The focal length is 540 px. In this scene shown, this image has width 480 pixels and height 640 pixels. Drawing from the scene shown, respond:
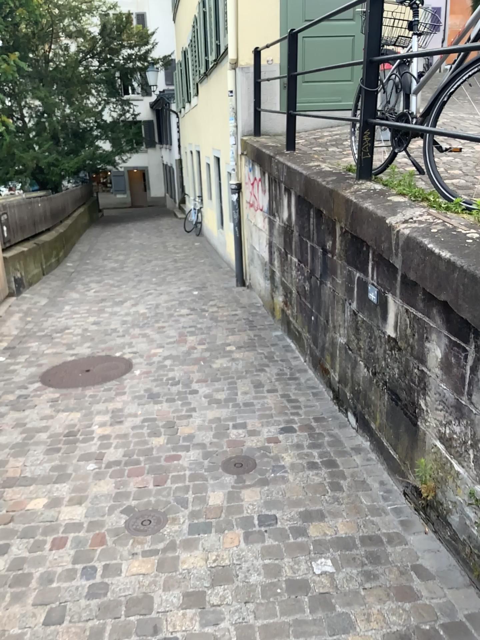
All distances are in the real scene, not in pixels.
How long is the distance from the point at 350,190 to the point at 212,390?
178 cm

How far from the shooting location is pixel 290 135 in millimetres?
4703

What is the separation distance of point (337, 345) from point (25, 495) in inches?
77.8

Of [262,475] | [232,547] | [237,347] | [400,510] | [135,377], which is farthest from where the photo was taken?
[237,347]

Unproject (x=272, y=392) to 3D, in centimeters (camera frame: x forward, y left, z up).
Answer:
(379, -24, -56)

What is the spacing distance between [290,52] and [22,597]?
4219mm

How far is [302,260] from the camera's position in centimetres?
410

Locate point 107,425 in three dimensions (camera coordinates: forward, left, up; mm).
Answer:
(3410, 836, -713)

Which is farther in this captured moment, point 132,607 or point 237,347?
point 237,347

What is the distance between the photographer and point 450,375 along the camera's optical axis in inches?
79.3

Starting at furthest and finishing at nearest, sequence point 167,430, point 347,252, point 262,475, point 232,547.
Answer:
point 167,430 → point 347,252 → point 262,475 → point 232,547

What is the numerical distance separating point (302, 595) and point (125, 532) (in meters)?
0.85

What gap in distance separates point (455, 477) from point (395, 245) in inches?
36.5

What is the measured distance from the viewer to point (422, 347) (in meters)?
2.22

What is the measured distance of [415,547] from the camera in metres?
2.14

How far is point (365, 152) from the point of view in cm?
302

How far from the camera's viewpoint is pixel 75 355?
480 cm

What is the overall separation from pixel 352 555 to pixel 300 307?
245 cm

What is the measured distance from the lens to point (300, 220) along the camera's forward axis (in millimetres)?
4113

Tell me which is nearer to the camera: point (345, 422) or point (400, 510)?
point (400, 510)

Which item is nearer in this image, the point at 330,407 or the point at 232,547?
the point at 232,547

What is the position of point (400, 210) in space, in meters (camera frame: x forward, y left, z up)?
(2.42, -0.73, 0.47)

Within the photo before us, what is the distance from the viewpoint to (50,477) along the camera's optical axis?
2846 millimetres
